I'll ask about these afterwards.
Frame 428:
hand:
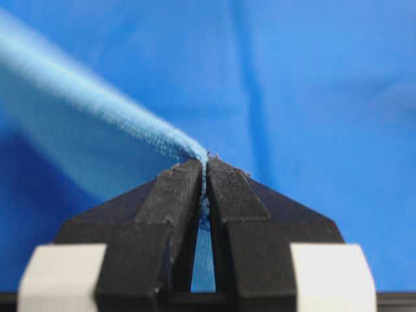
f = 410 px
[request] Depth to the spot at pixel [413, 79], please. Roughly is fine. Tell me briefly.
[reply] About 39 centimeters from the camera.
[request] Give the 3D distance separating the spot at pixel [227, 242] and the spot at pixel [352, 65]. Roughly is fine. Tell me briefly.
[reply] About 35 centimeters, straight-line.
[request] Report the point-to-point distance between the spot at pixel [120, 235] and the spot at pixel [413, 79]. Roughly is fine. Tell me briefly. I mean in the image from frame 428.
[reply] Around 39 centimeters, point to point.
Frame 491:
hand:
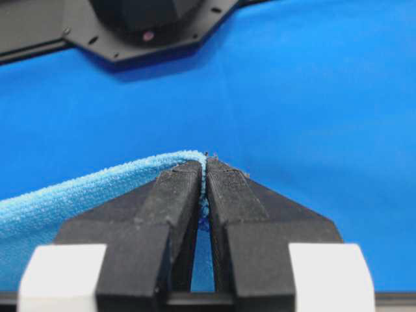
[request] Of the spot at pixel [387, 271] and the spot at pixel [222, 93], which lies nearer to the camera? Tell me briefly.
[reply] The spot at pixel [387, 271] is in front.
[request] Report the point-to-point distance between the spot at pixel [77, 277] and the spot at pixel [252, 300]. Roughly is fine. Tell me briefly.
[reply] About 3 centimeters, straight-line.
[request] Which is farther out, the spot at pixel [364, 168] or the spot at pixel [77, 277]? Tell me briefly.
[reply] The spot at pixel [364, 168] is deeper.
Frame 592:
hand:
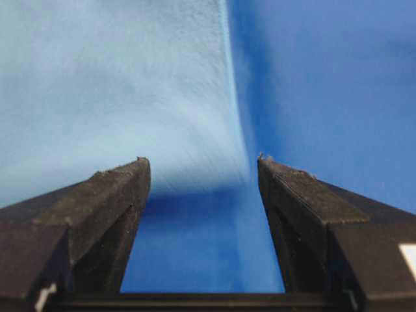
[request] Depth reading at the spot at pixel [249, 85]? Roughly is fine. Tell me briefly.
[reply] About 23 centimeters from the camera.
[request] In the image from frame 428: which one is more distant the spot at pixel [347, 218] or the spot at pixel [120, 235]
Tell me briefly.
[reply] That's the spot at pixel [347, 218].
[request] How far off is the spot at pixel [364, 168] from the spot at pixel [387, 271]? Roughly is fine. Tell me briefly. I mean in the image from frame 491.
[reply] The distance is about 7 centimeters.
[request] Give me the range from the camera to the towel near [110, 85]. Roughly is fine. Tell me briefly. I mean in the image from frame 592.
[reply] The camera is 23 centimeters from the towel near [110, 85].
